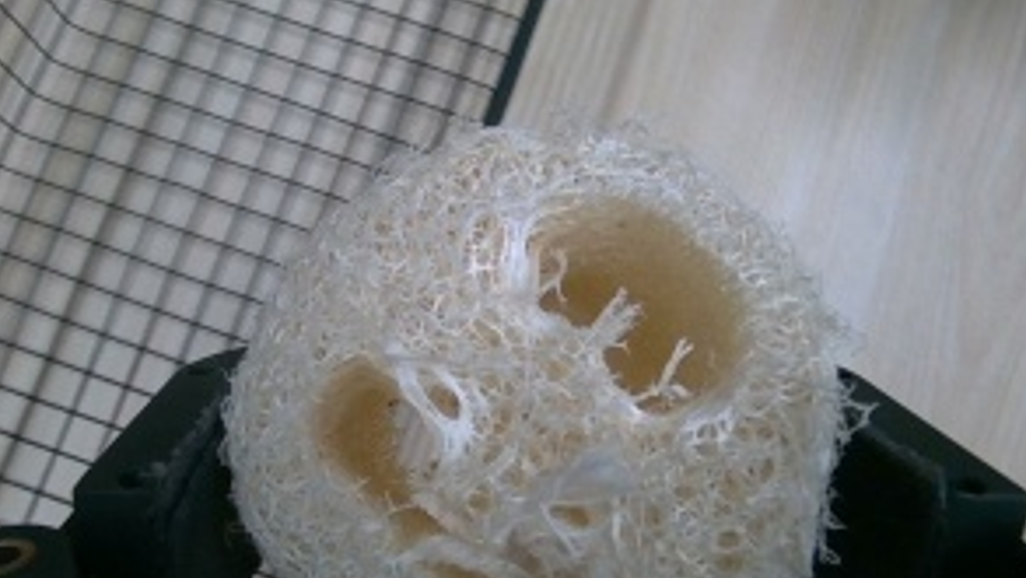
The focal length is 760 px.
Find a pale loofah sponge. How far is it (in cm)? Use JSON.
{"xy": [537, 408], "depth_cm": 6.8}
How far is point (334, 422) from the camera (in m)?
0.07
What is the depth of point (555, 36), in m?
0.26
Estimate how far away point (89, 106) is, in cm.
24.7
